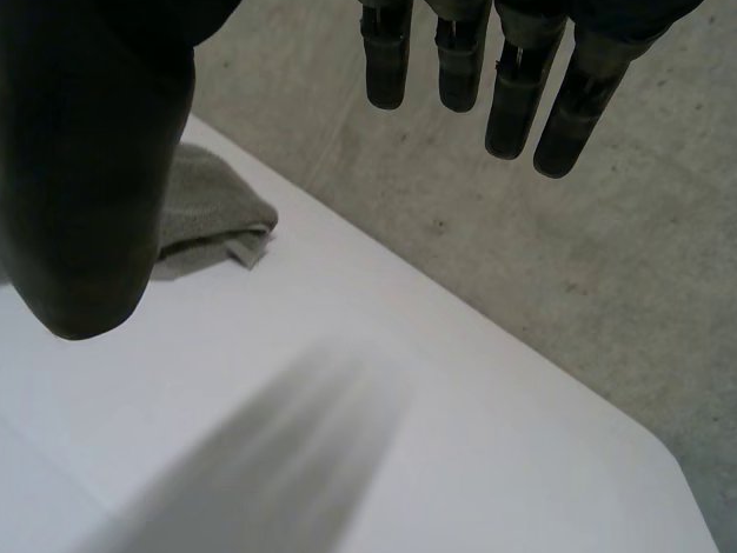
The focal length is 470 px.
The depth of the point at (373, 333) is 473 millimeters.
The camera is separated from the point at (586, 428) by 546 millimeters.
The table at pixel (350, 384) appears at a camera distance of 382 millimeters.
Judging by eye, the point at (479, 439) is 412 millimeters from the camera.
